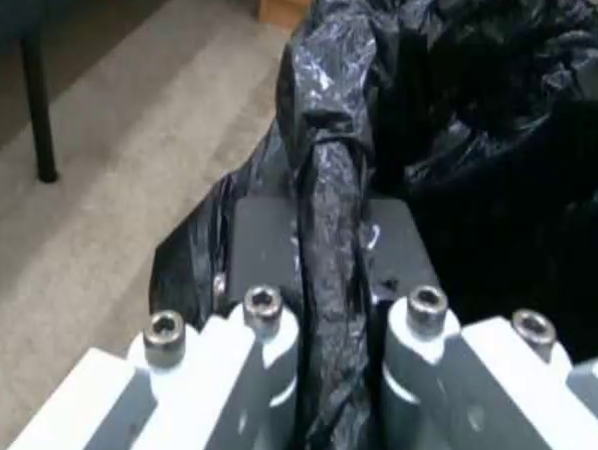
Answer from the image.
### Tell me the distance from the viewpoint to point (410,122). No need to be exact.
17 cm.

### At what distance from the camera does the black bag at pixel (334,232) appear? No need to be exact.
11 cm.

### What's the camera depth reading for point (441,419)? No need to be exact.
9 cm.

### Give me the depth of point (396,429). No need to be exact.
10 cm.

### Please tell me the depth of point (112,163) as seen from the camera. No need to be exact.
74 cm.

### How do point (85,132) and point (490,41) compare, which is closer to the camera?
Point (490,41).

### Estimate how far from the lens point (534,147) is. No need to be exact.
20 cm.

